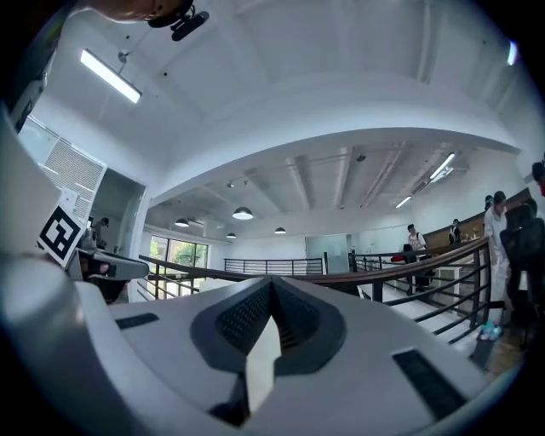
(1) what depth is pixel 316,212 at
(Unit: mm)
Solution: 6479 millimetres
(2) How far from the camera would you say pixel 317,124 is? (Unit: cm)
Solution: 110.3 centimetres
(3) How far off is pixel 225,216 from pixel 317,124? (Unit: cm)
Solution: 619.7 centimetres
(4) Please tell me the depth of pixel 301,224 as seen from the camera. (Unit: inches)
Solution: 258.3 inches
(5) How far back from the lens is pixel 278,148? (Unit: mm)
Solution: 1211 millimetres
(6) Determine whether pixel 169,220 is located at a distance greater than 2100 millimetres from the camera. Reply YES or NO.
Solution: YES
